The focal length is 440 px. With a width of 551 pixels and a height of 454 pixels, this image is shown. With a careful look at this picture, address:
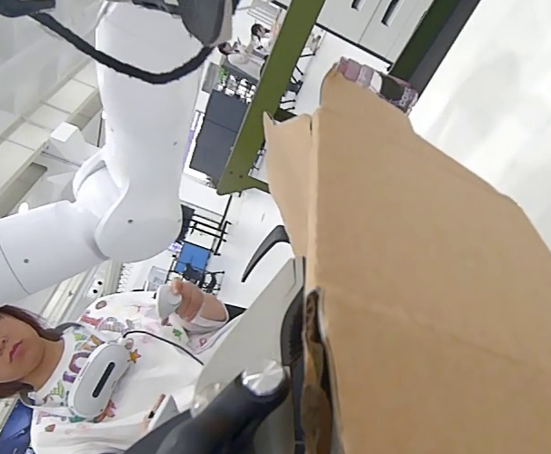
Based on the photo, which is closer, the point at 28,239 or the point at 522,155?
the point at 522,155

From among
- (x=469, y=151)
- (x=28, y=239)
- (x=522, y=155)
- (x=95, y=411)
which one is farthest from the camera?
(x=95, y=411)

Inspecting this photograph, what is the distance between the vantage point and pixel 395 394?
6.1 cm

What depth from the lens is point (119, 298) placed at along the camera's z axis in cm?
103.7

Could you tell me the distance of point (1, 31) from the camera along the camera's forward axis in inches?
210.25

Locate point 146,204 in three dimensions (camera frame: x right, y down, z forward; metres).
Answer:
(-0.136, -0.024, 0.477)

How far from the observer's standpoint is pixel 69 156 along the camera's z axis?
19.547 ft

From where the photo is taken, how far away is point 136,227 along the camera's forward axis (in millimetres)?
493

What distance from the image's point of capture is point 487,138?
328mm

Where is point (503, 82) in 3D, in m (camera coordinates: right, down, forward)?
(0.182, -0.119, 0.330)

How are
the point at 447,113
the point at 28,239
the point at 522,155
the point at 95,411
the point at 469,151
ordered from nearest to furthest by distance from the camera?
1. the point at 522,155
2. the point at 469,151
3. the point at 447,113
4. the point at 28,239
5. the point at 95,411

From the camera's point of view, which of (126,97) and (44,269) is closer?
(126,97)

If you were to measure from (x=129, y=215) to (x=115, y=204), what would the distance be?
0.017 meters

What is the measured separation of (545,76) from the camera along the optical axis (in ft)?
0.916

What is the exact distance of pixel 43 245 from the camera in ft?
1.621

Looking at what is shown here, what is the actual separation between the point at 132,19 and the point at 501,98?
0.901ft

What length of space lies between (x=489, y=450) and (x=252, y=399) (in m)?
0.040

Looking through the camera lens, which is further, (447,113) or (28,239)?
(28,239)

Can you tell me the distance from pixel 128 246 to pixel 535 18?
0.453m

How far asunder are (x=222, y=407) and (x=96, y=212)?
1.507 feet

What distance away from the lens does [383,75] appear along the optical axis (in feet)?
3.031

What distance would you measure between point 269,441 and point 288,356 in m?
0.017

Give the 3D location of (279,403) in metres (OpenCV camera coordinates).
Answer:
(0.000, 0.032, 0.078)
